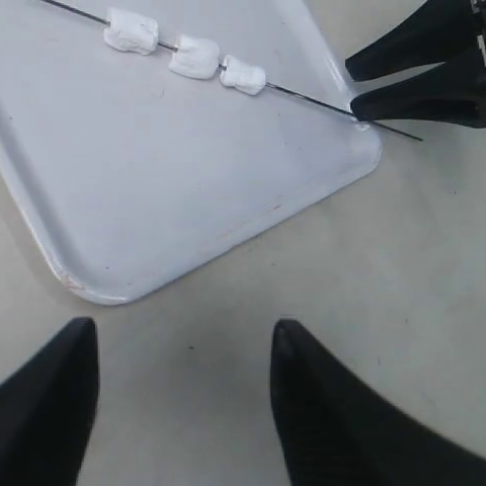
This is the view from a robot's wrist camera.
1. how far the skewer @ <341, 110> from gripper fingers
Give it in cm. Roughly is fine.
28
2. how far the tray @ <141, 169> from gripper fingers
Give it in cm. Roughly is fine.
15
